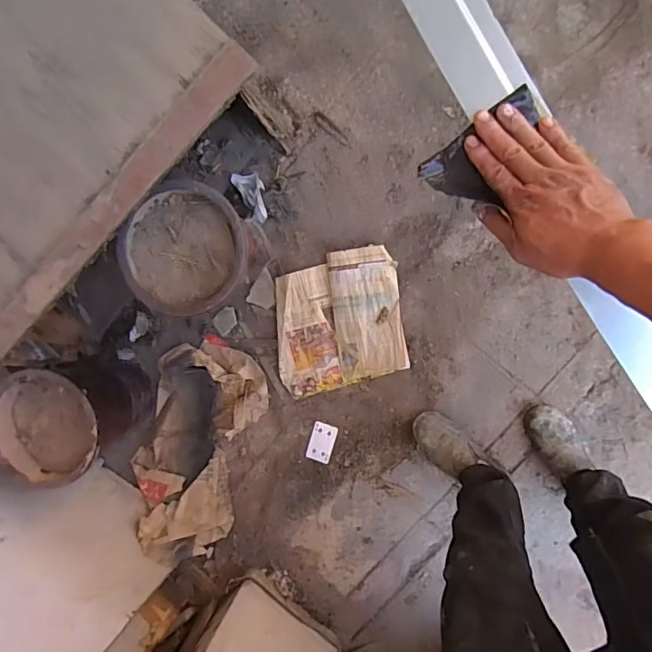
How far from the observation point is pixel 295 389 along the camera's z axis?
49.51 inches

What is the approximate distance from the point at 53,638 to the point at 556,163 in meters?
1.202

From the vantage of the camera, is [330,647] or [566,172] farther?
[330,647]

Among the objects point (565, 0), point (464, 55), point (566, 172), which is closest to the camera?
point (566, 172)

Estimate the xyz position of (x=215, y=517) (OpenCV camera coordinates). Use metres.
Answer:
(-0.289, 0.499, 1.304)

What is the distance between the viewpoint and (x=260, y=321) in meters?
1.258

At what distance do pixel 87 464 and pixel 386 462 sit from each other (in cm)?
67.3

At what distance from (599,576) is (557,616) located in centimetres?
82.4

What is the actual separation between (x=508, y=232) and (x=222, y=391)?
0.929m

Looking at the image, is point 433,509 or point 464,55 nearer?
point 464,55

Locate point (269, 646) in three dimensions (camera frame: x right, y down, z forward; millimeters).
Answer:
(-127, 711, 1112)

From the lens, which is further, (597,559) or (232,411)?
(232,411)

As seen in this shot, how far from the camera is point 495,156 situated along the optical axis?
513 mm

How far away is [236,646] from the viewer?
1.060 meters

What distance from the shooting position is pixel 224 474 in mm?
1310

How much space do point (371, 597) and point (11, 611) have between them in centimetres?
80.8

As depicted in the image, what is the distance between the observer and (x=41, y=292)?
875mm

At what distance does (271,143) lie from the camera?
1215mm

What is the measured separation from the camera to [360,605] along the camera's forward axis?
1284mm

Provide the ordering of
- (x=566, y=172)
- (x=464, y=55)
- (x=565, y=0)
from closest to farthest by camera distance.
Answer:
(x=566, y=172) → (x=464, y=55) → (x=565, y=0)

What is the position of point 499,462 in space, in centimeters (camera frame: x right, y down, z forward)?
(41.9, 32.9, 120.9)

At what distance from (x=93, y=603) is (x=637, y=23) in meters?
1.716

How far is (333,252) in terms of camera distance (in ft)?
3.940
